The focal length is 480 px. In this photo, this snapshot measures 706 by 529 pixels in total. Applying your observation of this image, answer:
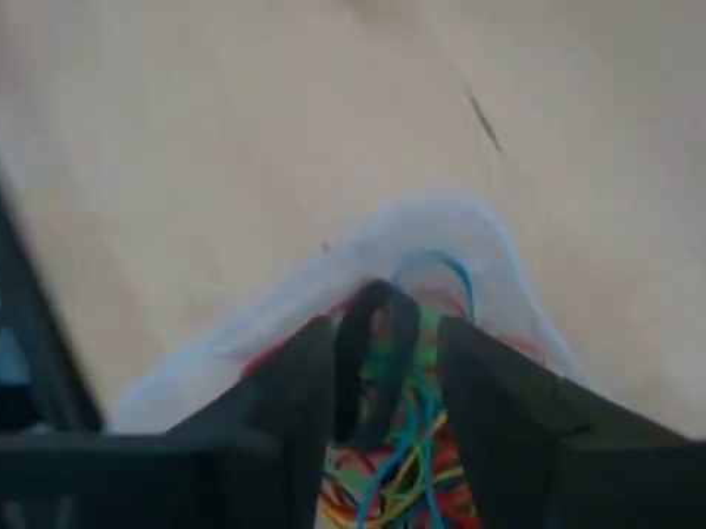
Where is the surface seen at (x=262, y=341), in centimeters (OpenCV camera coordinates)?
(-4.0, 3.4, 21.0)

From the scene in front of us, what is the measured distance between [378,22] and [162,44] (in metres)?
0.104

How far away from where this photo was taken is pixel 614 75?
7.50 inches

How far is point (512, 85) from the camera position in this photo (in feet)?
0.645

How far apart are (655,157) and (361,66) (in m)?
0.122

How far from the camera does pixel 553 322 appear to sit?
19.0 cm

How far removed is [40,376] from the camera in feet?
0.738

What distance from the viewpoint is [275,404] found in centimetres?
6.6

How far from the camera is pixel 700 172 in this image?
18.4 centimetres

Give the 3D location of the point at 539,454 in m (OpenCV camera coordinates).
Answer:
(0.025, 0.026, 0.065)

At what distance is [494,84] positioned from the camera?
198 millimetres

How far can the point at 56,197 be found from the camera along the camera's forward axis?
9.08 inches

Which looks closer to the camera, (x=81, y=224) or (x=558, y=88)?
(x=558, y=88)

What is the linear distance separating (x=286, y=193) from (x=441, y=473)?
128 millimetres

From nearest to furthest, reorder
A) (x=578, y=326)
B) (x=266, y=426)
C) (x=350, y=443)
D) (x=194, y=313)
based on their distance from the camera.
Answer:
1. (x=266, y=426)
2. (x=350, y=443)
3. (x=578, y=326)
4. (x=194, y=313)

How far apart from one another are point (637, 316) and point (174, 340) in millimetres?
193

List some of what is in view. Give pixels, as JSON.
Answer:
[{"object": "black band", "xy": [368, 360]}]

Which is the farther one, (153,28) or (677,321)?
(153,28)
